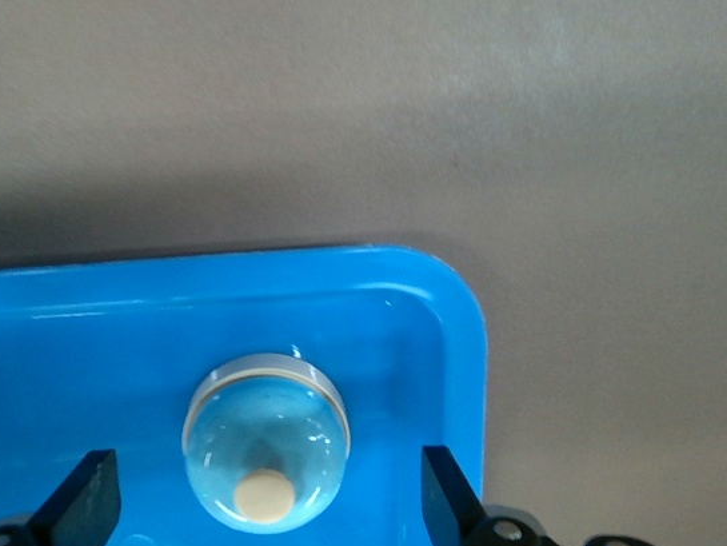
Operator: Find the bell and give the pixel.
Robot: (x=267, y=442)
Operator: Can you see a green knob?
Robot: Nope
